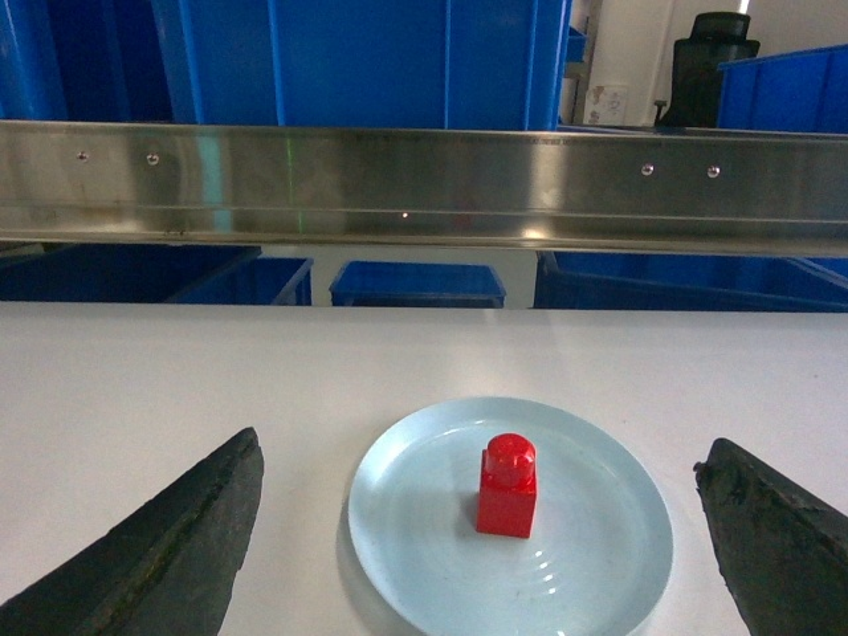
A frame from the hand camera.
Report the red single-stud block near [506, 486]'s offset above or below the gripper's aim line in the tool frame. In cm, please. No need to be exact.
15 cm down
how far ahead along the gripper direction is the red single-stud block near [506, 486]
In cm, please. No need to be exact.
13 cm
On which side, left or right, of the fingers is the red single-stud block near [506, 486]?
right
